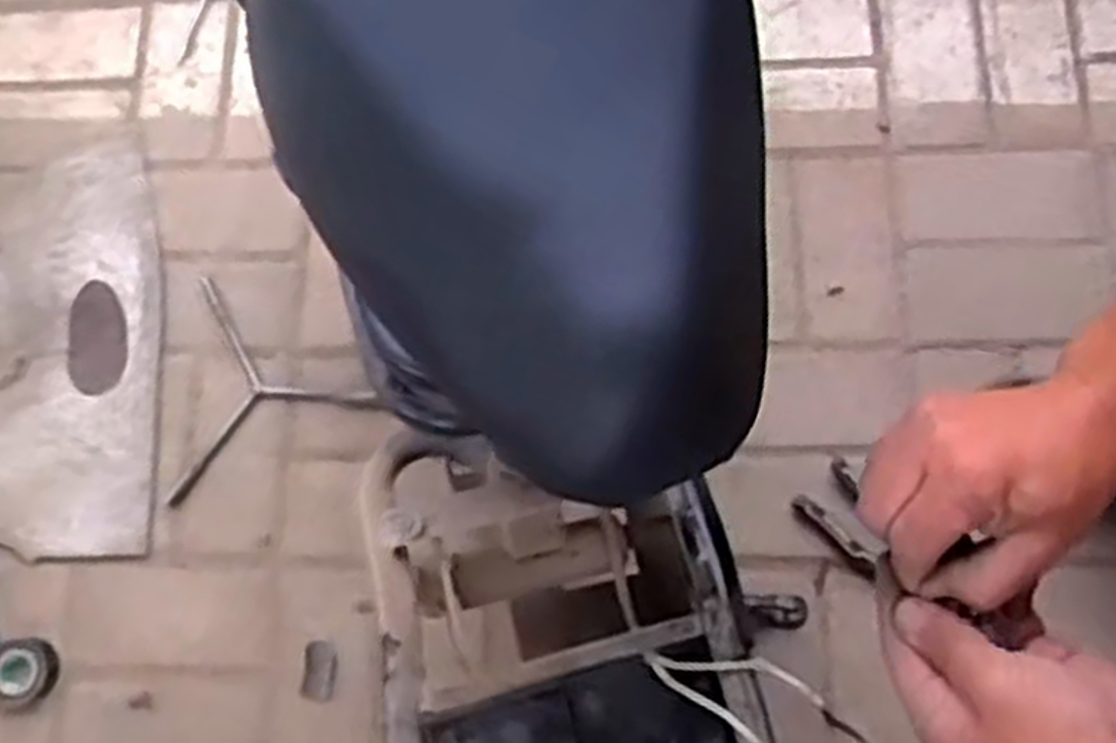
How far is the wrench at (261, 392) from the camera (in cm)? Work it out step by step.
Opposite edges: (199, 276), (199, 483)
Physical span across the view ~ 19.9 cm
Apparent span = 483 - 276 = 207 px
Focal length ~ 1110 px
Depth = focal length * physical span / apparent span = 1110 * 19.9 / 207 = 106.7 cm
